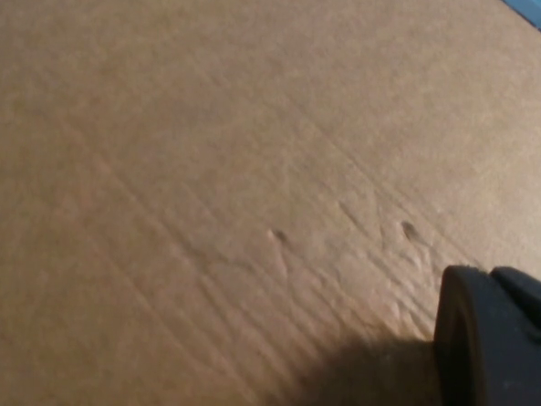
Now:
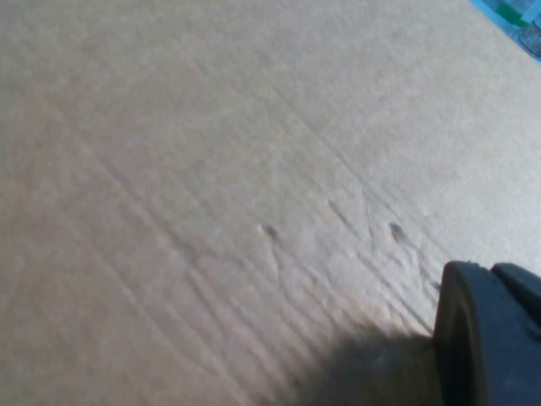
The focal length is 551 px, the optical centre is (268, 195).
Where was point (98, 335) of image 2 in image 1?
[116, 339]
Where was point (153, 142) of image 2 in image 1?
[167, 156]
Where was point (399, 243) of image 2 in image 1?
[411, 241]
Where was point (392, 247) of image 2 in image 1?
[404, 246]
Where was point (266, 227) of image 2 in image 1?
[276, 232]
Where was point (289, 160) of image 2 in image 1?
[300, 165]
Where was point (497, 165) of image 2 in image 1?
[518, 159]
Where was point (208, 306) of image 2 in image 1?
[218, 310]
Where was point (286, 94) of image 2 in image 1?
[298, 100]
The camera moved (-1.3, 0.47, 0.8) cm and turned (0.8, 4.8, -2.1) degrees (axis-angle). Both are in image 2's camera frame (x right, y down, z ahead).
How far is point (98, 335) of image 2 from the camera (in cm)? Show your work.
Same point in image 1: (116, 339)
Lens distortion: small
Without the rotation = (116, 339) rotated by (-0.8, -4.8, 2.1) degrees = (59, 345)
Shift in x = 59 - 98 = -39 px
Pixels from centre = 59 - 268 = -209 px
Depth = (focal length * move right - pixels from centre * move ahead) / shift = (551 * (-1.3) - (-209) * 0.8) / (-39) = (-716.3 - (-167.2)) / (-39) = -549.1 / (-39) = 14.1 cm
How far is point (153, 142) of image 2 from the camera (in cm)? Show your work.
Same point in image 1: (167, 156)
Lens distortion: small
Without the rotation = (167, 156) rotated by (-0.8, -4.8, 2.1) degrees = (120, 158)
Shift in x = 120 - 153 = -33 px
Pixels from centre = 120 - 268 = -148 px
Depth = (focal length * move right - pixels from centre * move ahead) / shift = (551 * (-1.3) - (-148) * 0.8) / (-33) = (-716.3 - (-118.4)) / (-33) = -597.9 / (-33) = 18.1 cm
